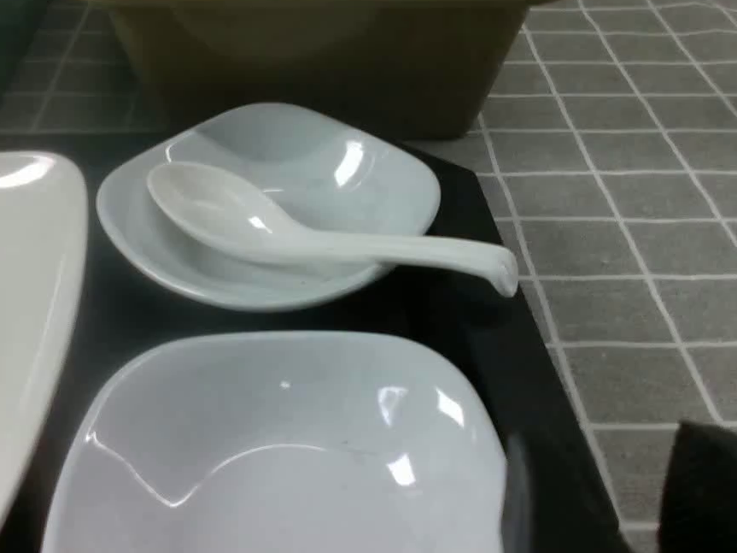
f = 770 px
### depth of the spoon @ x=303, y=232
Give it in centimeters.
30.9

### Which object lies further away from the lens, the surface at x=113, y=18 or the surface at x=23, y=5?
surface at x=23, y=5

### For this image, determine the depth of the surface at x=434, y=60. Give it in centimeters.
34.6

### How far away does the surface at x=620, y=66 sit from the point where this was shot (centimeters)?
46.4

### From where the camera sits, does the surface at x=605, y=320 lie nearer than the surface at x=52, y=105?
yes

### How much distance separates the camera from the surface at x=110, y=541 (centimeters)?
21.8

